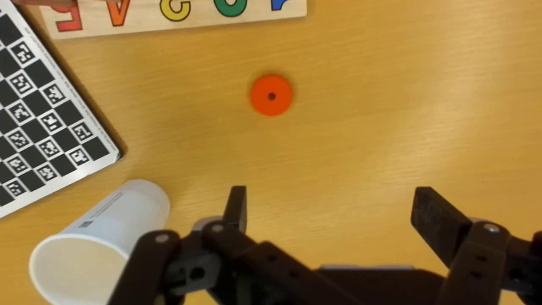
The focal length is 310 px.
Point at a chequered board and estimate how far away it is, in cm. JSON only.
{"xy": [57, 146], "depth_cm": 30.3}
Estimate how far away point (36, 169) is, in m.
0.31
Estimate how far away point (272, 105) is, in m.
0.28
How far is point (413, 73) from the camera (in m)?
0.27
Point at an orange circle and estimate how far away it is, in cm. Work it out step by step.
Position in the image: (272, 94)
Edges: (251, 95), (292, 95)
Size in the image = 292 − 251 = 41 px
Actual size ≈ 3.6 cm
Depth = focal length × actual size ÷ size in the image = 310 × 3.6 ÷ 41 = 27.2 cm
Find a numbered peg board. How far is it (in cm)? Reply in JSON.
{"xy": [98, 18], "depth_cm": 25.2}
